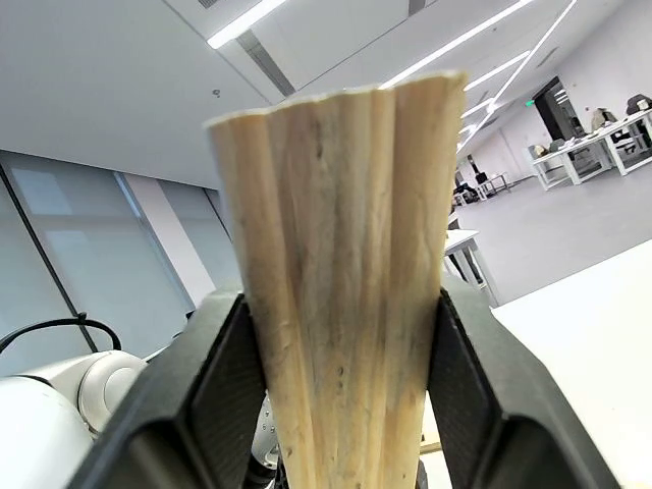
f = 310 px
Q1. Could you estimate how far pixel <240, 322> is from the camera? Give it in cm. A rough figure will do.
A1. Approx. 7 cm

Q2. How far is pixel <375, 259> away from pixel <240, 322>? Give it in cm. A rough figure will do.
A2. Approx. 3 cm

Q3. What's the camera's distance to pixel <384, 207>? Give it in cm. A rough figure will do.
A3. Approx. 6 cm

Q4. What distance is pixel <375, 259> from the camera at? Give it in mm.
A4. Approx. 68 mm

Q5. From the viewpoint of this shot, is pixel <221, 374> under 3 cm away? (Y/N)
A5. N

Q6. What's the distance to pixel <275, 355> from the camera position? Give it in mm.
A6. Approx. 78 mm

